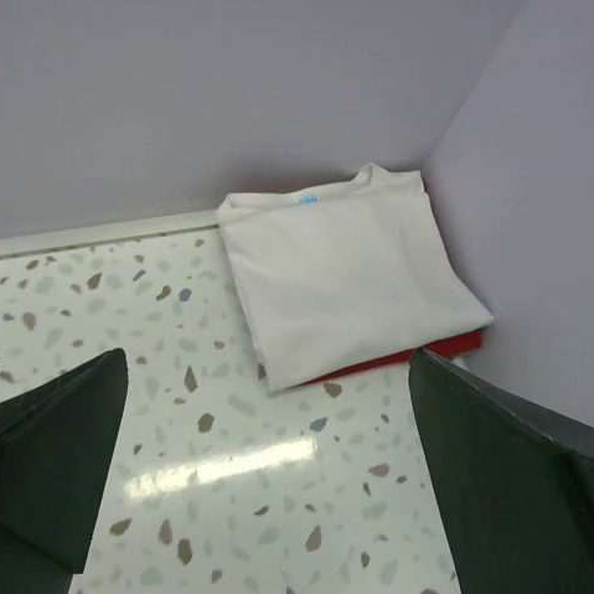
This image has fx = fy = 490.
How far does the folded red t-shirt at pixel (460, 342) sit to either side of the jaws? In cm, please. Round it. right by 20 centimetres
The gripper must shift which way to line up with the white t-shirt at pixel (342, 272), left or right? right
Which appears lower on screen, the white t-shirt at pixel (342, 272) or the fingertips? the fingertips
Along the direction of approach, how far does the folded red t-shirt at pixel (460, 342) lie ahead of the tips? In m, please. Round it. approximately 0.22 metres
